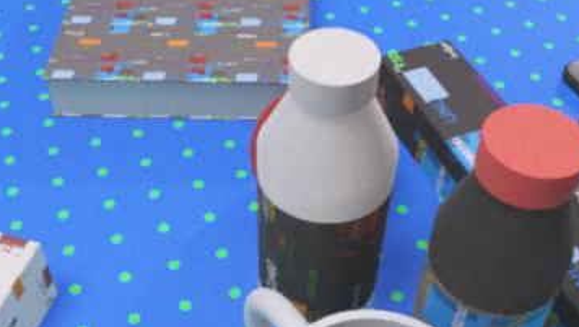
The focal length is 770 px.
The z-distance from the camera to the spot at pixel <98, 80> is 408 millimetres.
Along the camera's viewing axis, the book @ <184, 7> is 455 millimetres out.
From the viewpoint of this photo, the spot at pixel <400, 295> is 352 millimetres away.
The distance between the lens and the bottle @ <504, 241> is 231 millimetres.
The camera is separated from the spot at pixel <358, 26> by 491 millimetres.
